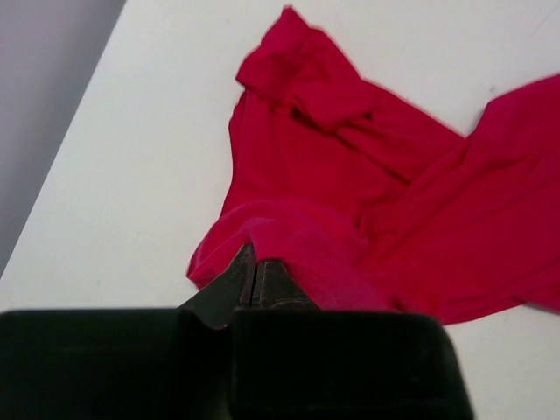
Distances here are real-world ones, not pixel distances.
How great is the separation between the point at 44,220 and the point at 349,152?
1.293 feet

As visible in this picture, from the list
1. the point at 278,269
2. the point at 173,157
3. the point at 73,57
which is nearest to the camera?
the point at 278,269

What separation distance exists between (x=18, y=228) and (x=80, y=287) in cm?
15.2

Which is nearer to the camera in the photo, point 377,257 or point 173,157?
point 377,257

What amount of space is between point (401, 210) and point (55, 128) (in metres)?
0.477

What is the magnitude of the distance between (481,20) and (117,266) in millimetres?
510

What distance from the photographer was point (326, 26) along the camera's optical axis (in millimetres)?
426

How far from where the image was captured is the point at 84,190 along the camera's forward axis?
440 millimetres

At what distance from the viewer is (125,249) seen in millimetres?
408

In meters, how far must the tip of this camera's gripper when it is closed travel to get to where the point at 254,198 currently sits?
0.222

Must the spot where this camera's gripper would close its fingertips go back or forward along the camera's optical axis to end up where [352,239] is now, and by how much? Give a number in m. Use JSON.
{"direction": "forward", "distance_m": 0.181}

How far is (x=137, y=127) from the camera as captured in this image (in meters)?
0.446

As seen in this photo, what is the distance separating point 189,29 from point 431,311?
45.7 cm

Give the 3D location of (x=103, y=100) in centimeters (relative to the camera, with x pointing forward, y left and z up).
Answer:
(46.8, 23.3, 15.6)

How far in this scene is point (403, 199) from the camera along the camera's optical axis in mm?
337

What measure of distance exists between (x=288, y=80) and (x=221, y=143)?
107 mm

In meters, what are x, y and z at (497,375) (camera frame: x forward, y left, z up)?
(0.306, -0.202, -0.146)

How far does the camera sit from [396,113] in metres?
0.367

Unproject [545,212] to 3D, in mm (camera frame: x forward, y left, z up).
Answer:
(313, -251, 1)

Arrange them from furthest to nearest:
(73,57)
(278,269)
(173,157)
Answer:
(73,57) → (173,157) → (278,269)

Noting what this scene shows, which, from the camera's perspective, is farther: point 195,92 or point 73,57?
point 73,57

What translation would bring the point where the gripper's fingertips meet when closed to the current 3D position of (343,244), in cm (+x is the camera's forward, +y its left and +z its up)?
(17.6, -7.2, -1.3)

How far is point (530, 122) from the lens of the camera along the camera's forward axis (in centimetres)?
33.3

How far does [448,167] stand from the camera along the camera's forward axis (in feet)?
1.100

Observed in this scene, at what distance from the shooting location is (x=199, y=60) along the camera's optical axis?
1.483ft

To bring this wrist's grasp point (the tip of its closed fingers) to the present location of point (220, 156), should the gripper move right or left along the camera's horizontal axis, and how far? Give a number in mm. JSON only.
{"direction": "left", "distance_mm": 57}

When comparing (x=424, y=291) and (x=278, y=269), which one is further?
(x=424, y=291)
